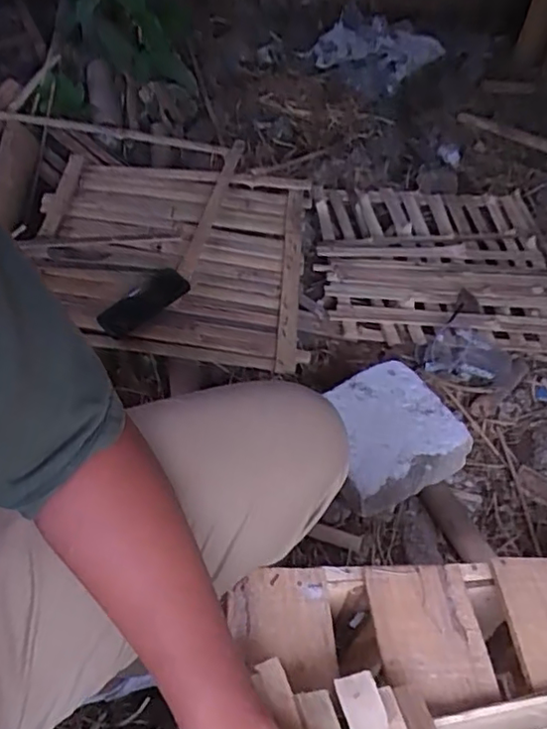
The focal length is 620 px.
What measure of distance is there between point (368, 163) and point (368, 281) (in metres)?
0.393

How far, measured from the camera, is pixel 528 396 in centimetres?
116.3

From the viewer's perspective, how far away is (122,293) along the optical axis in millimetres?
1079

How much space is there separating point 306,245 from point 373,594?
0.887 m

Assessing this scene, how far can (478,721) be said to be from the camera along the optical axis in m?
0.455

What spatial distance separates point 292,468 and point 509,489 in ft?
2.201

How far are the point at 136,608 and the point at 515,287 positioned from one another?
1133 millimetres

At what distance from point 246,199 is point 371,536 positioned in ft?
2.252

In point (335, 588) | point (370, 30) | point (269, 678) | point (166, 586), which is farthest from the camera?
point (370, 30)

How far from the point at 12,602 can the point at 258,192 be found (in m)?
0.994

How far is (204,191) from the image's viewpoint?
4.073 feet

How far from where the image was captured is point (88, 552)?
383 millimetres

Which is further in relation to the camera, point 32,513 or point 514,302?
point 514,302

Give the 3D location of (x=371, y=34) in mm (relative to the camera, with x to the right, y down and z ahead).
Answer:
(249, -848, 1737)

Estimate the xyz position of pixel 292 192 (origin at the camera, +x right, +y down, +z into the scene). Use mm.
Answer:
(34, -334, 1274)

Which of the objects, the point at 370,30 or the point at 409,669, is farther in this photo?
the point at 370,30

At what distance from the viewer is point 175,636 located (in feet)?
1.178

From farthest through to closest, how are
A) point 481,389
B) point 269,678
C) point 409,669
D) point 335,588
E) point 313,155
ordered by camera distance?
point 313,155
point 481,389
point 335,588
point 409,669
point 269,678

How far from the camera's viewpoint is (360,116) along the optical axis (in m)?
1.647

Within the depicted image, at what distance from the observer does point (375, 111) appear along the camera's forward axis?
163.9 centimetres

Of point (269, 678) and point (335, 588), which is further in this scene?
point (335, 588)

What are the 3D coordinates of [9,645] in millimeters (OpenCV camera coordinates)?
(-190, 201, 414)

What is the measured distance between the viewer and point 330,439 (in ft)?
1.647
